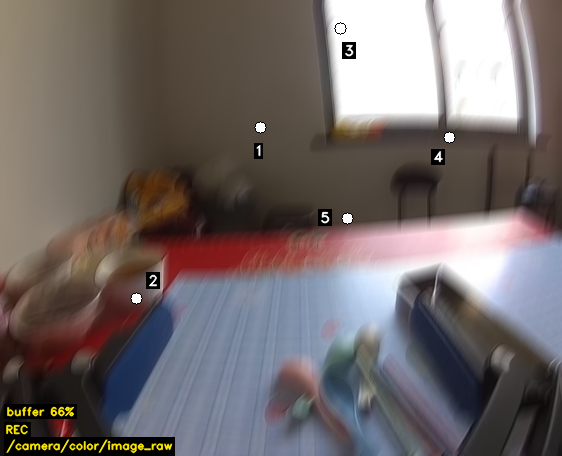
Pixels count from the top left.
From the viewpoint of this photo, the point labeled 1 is 1.4 m away.
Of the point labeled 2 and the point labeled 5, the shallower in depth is the point labeled 2.
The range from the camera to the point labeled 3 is 1.3 m.
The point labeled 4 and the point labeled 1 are 1.0 m apart.
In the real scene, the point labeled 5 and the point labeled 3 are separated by 1.0 m, point to point.
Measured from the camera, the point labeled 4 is 1.3 m away.
